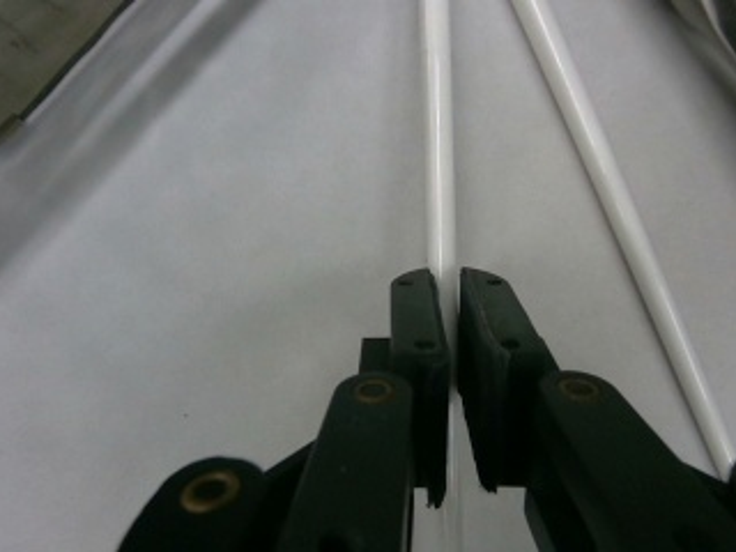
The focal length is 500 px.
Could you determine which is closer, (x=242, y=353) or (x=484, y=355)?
(x=484, y=355)

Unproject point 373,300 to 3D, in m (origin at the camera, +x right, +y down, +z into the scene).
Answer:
(0.002, 0.006, 0.125)

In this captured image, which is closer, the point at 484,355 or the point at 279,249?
the point at 484,355

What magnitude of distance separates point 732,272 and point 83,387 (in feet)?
0.545

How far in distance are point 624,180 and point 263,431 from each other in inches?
4.40

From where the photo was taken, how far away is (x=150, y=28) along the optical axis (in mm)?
128

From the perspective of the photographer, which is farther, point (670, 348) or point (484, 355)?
point (670, 348)

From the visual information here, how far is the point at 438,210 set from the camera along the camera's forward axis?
0.125 metres

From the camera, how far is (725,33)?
122mm

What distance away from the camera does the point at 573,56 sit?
12.8 cm

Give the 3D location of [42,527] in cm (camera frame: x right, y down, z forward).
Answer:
(-7.6, 5.9, 12.2)

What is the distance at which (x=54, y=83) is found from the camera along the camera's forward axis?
0.124 meters

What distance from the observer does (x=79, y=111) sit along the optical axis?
127 millimetres

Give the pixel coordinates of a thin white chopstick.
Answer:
[440, 139]

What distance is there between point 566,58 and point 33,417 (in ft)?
0.525

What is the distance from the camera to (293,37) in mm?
129

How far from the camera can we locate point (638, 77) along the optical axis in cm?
12.7

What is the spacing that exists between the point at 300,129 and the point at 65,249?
0.064m
